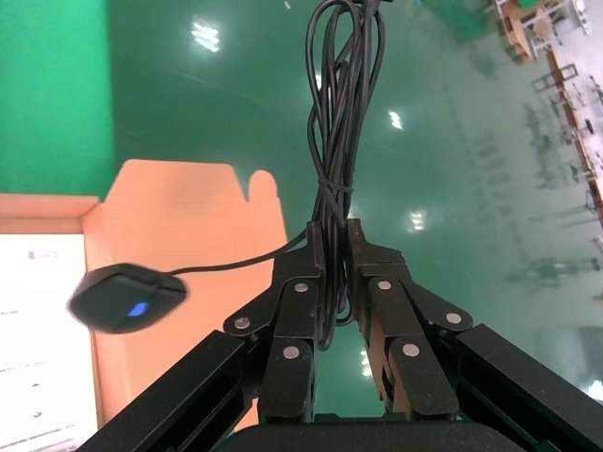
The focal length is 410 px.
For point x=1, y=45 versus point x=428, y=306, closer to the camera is point x=428, y=306.
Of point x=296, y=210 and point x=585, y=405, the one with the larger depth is point x=296, y=210.
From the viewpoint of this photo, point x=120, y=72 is 526 mm away.
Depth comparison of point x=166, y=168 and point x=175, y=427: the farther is point x=166, y=168.
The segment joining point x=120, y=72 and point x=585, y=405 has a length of 580 mm.
